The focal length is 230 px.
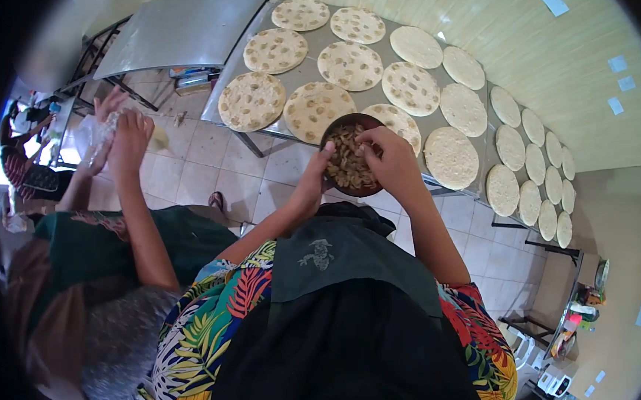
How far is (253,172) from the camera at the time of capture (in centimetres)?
135.1

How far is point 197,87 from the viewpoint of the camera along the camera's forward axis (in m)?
1.284

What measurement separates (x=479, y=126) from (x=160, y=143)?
0.912 metres

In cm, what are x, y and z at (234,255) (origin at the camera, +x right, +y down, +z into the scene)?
(-14.0, 8.7, 34.2)

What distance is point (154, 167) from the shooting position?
4.357 feet

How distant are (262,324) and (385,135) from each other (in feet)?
0.932

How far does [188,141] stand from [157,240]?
130.6cm

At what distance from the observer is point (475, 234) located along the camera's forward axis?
4.509 ft

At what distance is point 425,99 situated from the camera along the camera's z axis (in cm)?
61.3

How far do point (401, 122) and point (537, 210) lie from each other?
0.785m

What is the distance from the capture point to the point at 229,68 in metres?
0.631

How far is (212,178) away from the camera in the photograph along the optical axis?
52.77 inches

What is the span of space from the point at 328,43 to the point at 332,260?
0.724 m

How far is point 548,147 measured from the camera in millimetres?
692

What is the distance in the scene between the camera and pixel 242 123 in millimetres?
585

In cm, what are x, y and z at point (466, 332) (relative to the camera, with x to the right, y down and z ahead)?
(14.5, 13.3, 16.6)

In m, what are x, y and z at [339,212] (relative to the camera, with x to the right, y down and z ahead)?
(0.042, 0.027, 0.507)
